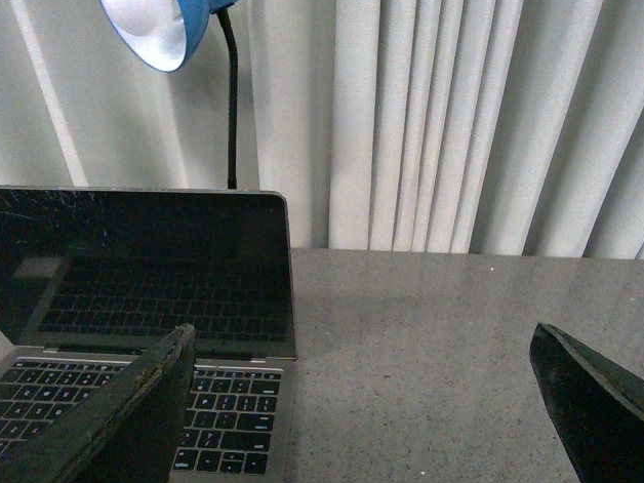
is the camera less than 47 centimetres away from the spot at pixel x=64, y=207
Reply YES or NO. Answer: YES.
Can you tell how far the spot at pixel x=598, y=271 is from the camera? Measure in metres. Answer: 0.578 metres, roughly.
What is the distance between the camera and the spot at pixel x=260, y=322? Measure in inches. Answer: About 14.9 inches.
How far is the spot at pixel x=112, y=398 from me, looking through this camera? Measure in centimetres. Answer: I'd say 7.1 centimetres.
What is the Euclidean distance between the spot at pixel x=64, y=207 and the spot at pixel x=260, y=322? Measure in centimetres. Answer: Estimated: 18.4 centimetres.
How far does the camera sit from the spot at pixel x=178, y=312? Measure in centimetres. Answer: Approximately 37.3 centimetres.
